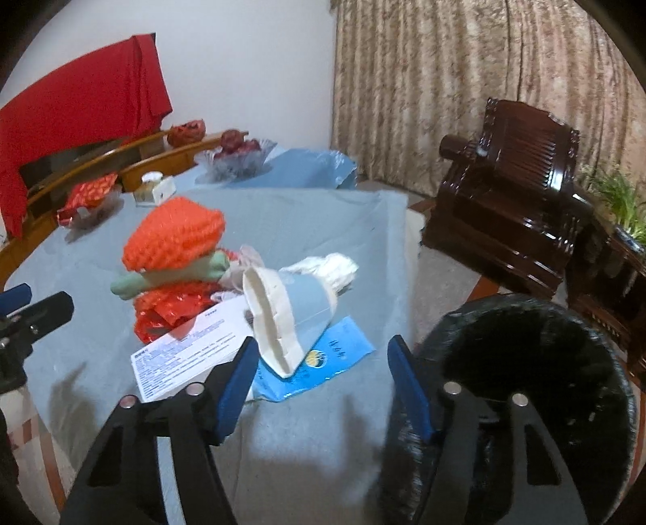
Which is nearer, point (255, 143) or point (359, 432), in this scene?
point (359, 432)

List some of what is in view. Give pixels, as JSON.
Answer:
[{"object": "bin", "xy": [525, 383]}]

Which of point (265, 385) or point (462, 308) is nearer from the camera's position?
point (265, 385)

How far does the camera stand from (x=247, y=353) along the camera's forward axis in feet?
0.342

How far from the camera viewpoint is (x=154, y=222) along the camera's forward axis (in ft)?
0.599

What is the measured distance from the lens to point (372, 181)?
7.279 feet

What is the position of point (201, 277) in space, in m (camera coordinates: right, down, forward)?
(-0.118, 0.002, 0.220)

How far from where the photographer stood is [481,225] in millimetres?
1003

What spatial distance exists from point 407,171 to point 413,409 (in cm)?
228.4

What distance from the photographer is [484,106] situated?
119.8 centimetres

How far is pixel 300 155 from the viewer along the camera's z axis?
89.2 cm

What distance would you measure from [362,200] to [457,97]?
5.949ft

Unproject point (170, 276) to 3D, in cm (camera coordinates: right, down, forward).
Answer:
(-13.3, 0.0, 18.8)

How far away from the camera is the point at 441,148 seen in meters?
0.996

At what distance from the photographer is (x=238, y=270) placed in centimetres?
23.9

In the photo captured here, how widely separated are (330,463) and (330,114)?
2.763 meters

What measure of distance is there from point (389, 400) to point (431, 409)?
0.114 meters

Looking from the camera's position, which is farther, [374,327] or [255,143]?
[255,143]
